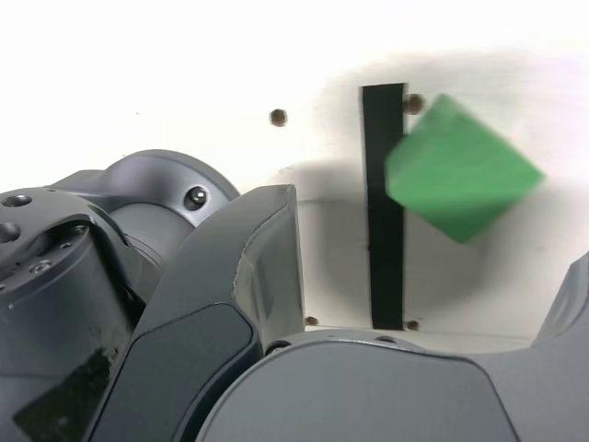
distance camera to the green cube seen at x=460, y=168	13.2cm
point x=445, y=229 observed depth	14.5cm
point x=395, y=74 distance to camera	15.8cm
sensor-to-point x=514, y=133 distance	15.9cm
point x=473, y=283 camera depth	20.1cm
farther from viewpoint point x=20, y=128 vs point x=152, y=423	point x=20, y=128
